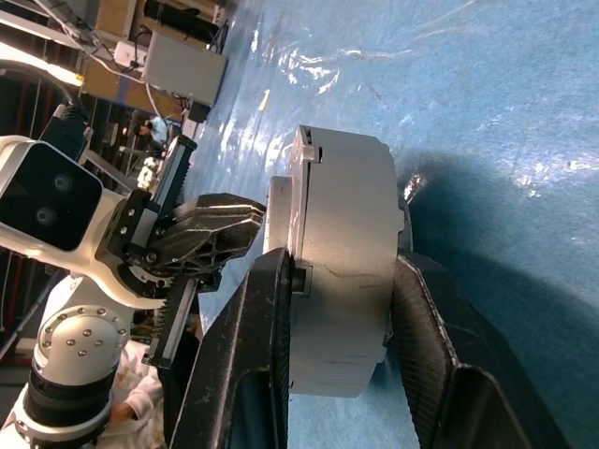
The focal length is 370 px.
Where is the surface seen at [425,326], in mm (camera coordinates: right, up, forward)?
(24, -18, 68)

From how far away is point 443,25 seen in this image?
0.450 ft

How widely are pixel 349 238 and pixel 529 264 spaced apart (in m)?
0.04

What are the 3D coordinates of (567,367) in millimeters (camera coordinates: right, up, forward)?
(55, -28, 75)

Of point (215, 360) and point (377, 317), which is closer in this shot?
point (215, 360)

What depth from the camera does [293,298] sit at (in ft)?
0.28

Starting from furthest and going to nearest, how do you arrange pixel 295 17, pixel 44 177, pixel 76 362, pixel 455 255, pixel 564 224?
1. pixel 295 17
2. pixel 76 362
3. pixel 44 177
4. pixel 455 255
5. pixel 564 224

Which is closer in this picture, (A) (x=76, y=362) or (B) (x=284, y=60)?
(A) (x=76, y=362)

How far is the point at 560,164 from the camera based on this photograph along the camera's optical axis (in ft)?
0.28

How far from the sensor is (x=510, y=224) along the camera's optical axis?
93 mm

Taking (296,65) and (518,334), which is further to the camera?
(296,65)

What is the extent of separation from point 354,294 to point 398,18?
14.3cm

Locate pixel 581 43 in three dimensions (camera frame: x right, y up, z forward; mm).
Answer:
(66, 43, 85)

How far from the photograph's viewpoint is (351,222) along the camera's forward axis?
0.288ft

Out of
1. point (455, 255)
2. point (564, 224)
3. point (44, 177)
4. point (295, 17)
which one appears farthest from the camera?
point (295, 17)

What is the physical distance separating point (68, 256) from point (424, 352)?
0.17 m

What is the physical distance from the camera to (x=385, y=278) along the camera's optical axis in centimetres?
8.6

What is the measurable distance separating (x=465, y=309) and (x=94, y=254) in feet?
0.58

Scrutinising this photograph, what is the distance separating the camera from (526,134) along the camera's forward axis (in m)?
0.09

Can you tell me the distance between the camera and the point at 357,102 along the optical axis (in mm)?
187

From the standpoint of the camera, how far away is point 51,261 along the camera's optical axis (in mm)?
176

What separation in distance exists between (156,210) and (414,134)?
123mm

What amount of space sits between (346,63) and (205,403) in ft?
0.65
